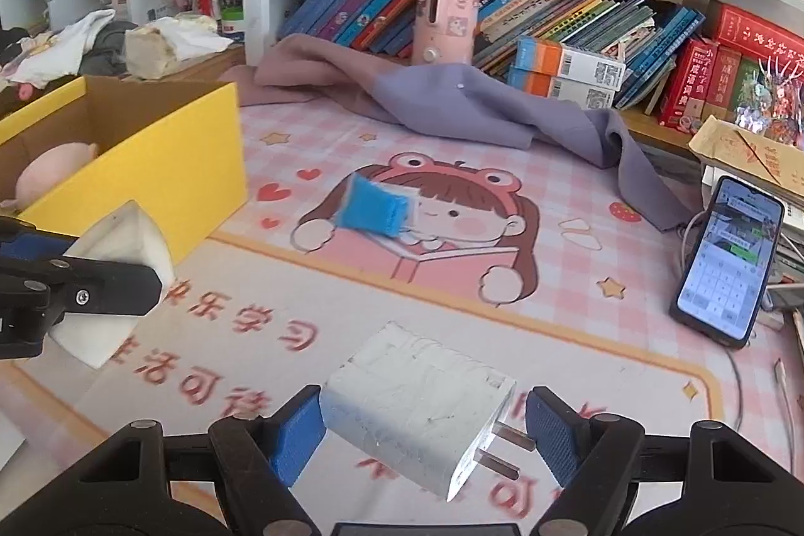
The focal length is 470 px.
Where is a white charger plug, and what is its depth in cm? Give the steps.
Pixel: (418, 409)
Edge pixels: (397, 471), (464, 354)
Apparent size = √((464 − 397)² + (471 − 354)²) = 135 px
Real size ≈ 3.9 cm
Depth = focal length × real size ÷ apparent size = 470 × 3.9 ÷ 135 = 13.6 cm
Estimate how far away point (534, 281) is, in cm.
36.7
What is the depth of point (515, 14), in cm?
58.0
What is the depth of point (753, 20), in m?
0.46
